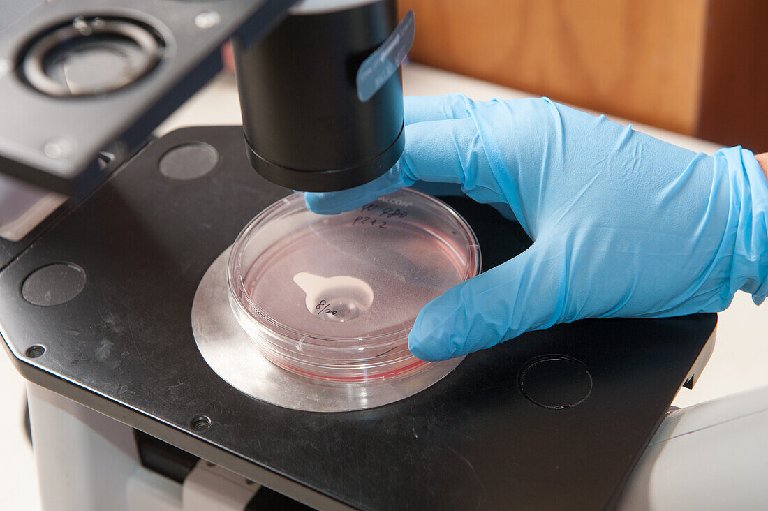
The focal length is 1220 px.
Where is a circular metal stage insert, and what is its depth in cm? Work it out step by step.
Position in the image: (275, 379)
Edges: (192, 323), (411, 395)
Apparent span = √((411 − 192)² + (395 − 323)²) = 231 px
Real span ≈ 8.2 cm
Depth = focal length × real span / apparent span = 1220 × 8.2 / 231 = 43.3 cm
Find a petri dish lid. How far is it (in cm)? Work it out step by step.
Position in the image: (345, 276)
Edges: (232, 306), (477, 244)
Apparent span = √((477 − 232)² + (306 − 244)²) = 253 px
Real span ≈ 9.6 cm
Depth = focal length × real span / apparent span = 1220 × 9.6 / 253 = 46.3 cm
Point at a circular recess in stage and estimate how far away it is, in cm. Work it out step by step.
Position in the image: (556, 382)
Edges: (520, 379), (591, 384)
Apparent span = √((591 − 520)² + (384 − 379)²) = 71 px
Real span ≈ 2.5 cm
Depth = focal length × real span / apparent span = 1220 × 2.5 / 71 = 43.0 cm
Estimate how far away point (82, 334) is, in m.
0.45
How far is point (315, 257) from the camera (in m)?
0.47
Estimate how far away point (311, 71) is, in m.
0.35
